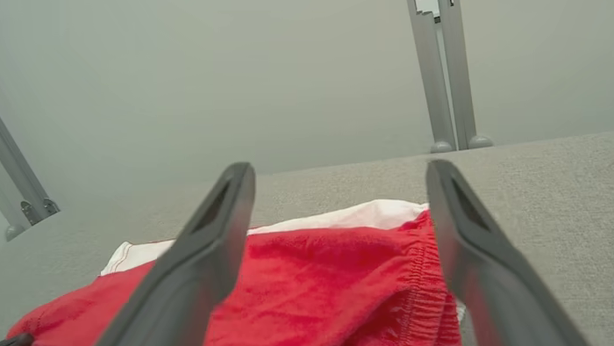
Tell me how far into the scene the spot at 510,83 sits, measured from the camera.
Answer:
Around 67.9 cm.
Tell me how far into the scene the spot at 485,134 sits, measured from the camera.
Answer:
Around 73.7 cm.
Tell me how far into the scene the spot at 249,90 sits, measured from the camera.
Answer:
Around 81.9 cm.
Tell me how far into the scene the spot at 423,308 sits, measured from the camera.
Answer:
Around 21.1 cm.
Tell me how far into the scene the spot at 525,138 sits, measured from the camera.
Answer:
Around 71.9 cm.
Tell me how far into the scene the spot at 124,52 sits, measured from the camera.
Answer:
Around 85.1 cm.
